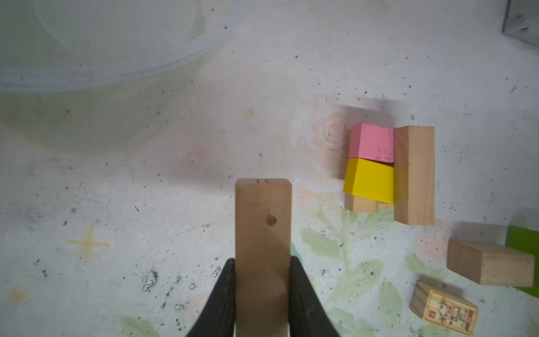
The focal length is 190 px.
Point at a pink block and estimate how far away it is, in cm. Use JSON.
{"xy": [371, 138], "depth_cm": 16.4}
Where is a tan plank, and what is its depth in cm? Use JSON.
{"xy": [262, 195], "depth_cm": 8.2}
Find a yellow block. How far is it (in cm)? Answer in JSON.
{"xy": [369, 176], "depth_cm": 16.3}
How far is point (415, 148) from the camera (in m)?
0.153
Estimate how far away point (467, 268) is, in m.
0.185
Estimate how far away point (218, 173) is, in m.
0.177
